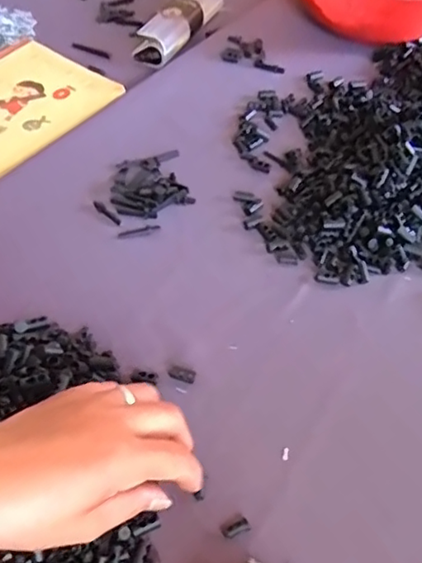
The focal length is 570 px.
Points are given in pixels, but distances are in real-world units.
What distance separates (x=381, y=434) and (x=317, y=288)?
13.6 cm

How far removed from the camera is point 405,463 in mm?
384

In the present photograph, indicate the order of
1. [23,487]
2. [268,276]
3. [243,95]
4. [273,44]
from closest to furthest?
[23,487], [268,276], [243,95], [273,44]

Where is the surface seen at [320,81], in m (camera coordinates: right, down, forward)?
(0.123, -0.222, 0.666)

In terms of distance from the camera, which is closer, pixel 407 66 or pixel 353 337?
pixel 353 337

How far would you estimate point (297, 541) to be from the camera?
34.5 cm

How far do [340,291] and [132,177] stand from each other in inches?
8.66

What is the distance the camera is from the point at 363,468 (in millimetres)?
380

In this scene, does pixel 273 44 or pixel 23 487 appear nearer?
pixel 23 487

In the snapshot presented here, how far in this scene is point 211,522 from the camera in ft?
1.145

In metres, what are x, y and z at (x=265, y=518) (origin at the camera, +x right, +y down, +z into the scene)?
(0.035, 0.152, 0.353)

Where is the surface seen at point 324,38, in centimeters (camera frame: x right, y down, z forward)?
(14.0, -29.5, 73.4)

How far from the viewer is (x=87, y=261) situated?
0.476 m

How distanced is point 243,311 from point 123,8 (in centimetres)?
50.0

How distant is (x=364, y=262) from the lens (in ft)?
1.619

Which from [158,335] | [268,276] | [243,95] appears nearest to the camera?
[158,335]

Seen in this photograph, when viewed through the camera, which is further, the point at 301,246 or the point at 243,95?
the point at 243,95

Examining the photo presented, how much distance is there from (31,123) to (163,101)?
0.447 ft

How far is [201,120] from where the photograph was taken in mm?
607

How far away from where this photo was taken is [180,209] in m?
0.521

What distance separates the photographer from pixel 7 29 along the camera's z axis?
0.709 metres

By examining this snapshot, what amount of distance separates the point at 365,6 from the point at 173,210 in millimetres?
365

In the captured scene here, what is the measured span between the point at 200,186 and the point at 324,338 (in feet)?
0.619
